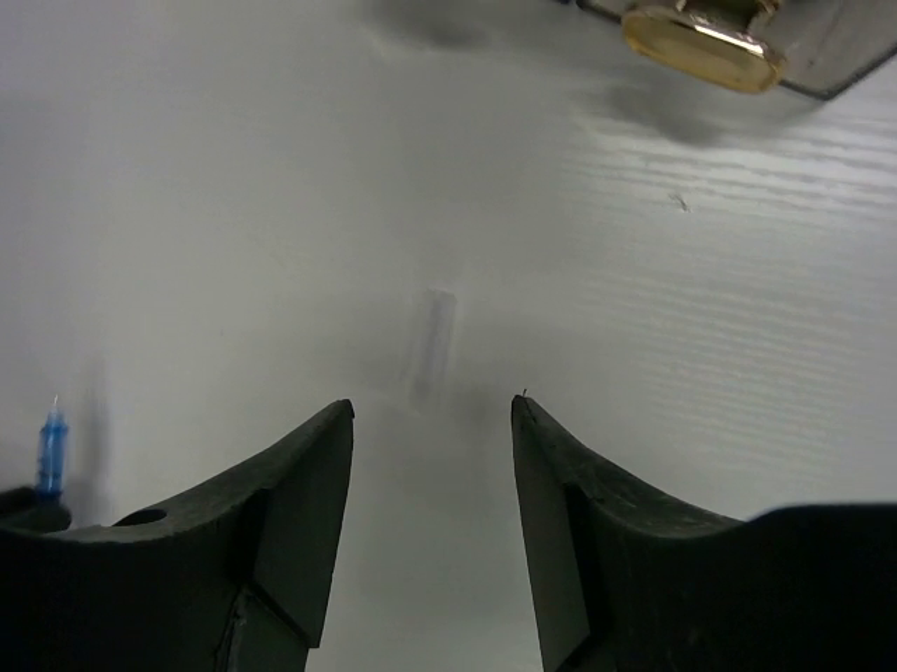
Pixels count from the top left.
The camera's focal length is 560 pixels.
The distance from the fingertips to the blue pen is 15.9 centimetres.
